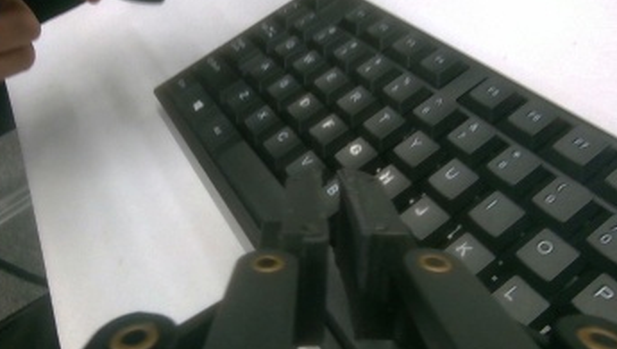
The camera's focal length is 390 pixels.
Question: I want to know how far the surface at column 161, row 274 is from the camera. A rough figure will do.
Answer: The distance from the camera to the surface at column 161, row 274 is 0.17 metres.

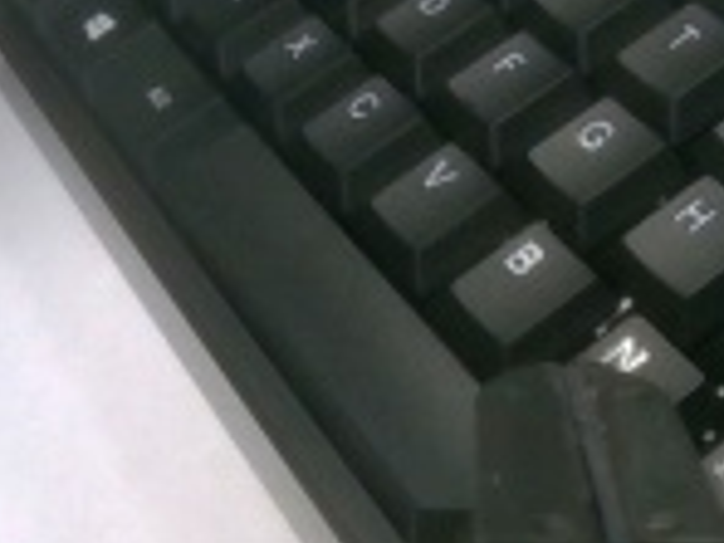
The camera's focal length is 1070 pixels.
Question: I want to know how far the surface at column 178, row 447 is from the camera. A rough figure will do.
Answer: The distance from the camera to the surface at column 178, row 447 is 0.15 metres.

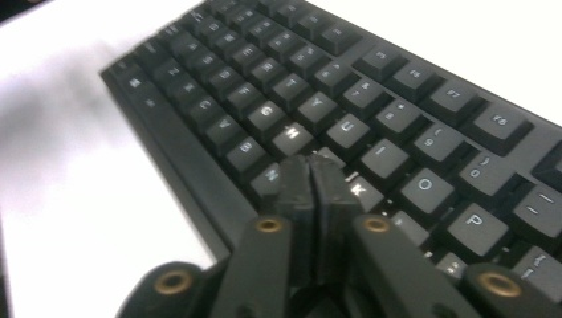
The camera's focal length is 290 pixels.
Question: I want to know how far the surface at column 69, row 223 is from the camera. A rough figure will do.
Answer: The distance from the camera to the surface at column 69, row 223 is 0.15 metres.

